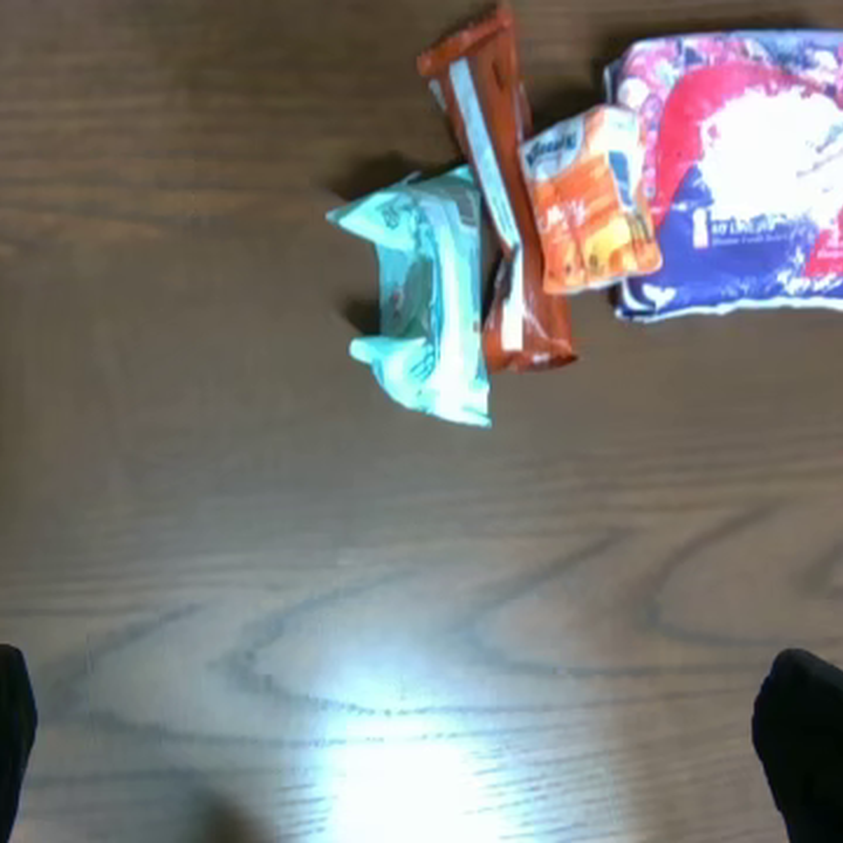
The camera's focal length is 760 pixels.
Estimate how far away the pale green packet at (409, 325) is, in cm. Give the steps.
Physical span: about 10.0 cm
Edge pixels: (402, 184), (414, 408)
Span in the image = sqrt((414 - 402)^2 + (408 - 184)^2) = 224 px
Depth = focal length * physical span / span in the image = 760 * 10.0 / 224 = 33.9 cm
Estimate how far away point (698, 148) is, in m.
0.333
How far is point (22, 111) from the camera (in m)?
0.362
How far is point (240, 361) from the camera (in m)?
0.373
